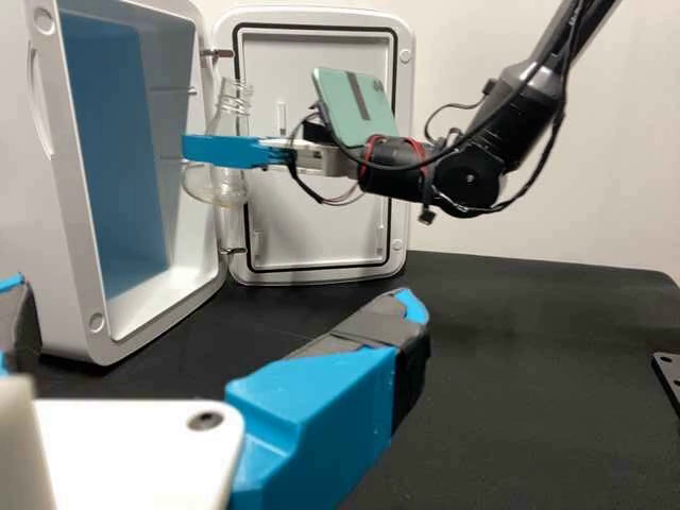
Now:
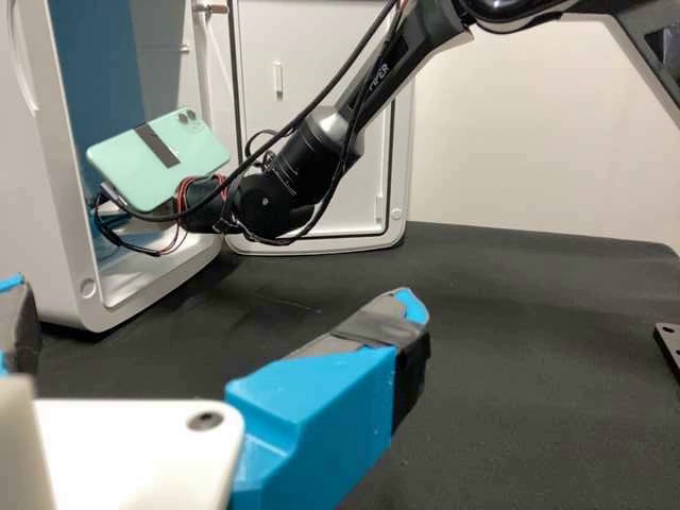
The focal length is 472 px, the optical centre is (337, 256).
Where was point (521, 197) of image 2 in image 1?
[518, 226]
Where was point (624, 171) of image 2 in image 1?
[618, 201]
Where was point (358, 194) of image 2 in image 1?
[359, 226]
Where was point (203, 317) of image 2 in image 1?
[207, 349]
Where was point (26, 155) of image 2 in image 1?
[40, 196]
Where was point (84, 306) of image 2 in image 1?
[92, 340]
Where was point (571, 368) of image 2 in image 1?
[570, 398]
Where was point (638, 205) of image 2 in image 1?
[634, 234]
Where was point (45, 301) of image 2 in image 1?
[54, 335]
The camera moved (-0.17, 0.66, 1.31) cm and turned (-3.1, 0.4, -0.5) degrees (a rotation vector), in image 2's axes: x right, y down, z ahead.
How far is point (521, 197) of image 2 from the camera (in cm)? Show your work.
Match in image 1: (518, 226)
Lens distortion: small
Without the rotation = (518, 226) rotated by (3.1, -0.4, 0.5) degrees = (515, 202)
Disparity in x = 515 - 521 = -6 px, too small to triangulate
Depth ≈ 73.9 cm
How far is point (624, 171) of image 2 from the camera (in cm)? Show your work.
Match in image 1: (618, 201)
Lens distortion: small
Without the rotation = (618, 201) rotated by (3.1, -0.4, 0.5) degrees = (616, 178)
Disparity in x = 616 - 624 = -8 px, too small to triangulate
Depth ≈ 69.7 cm
